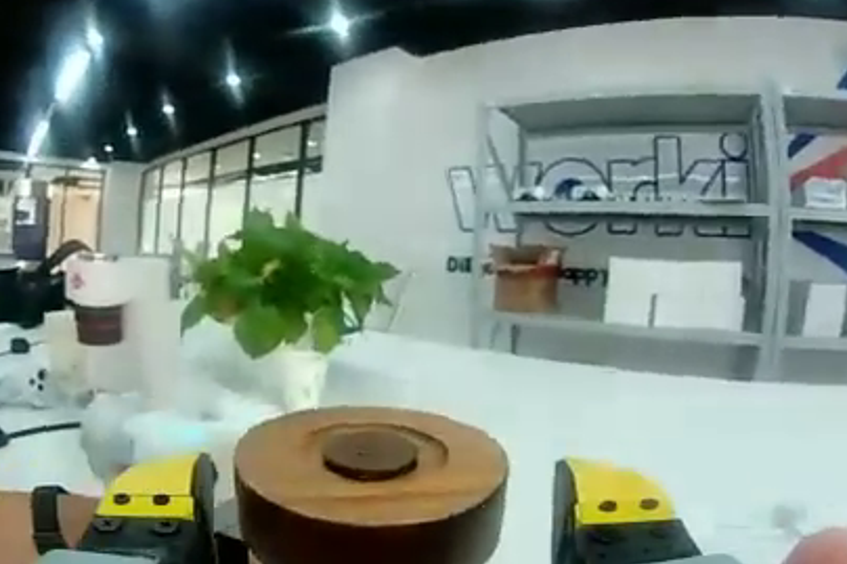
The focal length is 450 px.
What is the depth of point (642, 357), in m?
2.063
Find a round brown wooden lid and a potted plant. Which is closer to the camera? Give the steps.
Round brown wooden lid: at (365, 504), depth ≈ 8.5 cm
Potted plant: at (294, 290), depth ≈ 70.2 cm
Compare the depths: 8.5 < 70.2
Closer: round brown wooden lid
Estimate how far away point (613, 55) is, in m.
2.342
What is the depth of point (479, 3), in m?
2.807
